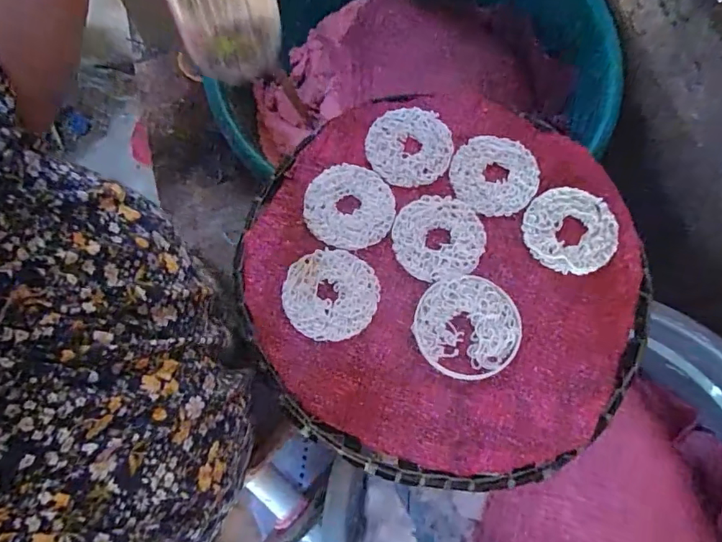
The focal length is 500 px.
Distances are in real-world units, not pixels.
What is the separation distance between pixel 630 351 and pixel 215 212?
496 mm

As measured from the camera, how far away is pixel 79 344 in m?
0.25

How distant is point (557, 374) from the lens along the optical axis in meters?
0.41

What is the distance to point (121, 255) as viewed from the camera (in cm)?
29.5

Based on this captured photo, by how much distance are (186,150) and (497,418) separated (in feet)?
1.74

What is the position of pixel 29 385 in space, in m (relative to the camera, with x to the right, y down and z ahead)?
(-0.148, 0.051, 0.221)

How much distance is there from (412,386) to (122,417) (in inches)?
8.88

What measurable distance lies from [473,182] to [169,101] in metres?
0.46

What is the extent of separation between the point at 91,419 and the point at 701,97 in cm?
72.1

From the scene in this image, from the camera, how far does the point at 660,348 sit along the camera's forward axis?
47.3 cm

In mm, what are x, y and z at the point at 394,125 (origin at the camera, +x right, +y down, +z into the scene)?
(32, -141, 481)

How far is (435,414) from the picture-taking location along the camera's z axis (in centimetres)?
40.1

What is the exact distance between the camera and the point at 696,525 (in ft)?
1.55

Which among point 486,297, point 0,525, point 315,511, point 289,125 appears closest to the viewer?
point 0,525

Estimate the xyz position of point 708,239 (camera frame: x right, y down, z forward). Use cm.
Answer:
(38.7, -3.5, 55.3)

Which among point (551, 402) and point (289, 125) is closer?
point (551, 402)

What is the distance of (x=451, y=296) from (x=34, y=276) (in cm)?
30.3

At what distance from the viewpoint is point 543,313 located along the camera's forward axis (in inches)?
17.04

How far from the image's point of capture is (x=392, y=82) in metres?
0.63

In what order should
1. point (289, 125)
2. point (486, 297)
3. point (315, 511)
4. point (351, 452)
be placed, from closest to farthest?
point (351, 452) → point (486, 297) → point (315, 511) → point (289, 125)

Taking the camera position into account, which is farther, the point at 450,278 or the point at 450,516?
the point at 450,516

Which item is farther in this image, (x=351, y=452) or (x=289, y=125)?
(x=289, y=125)

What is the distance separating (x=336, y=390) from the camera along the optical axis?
404 mm
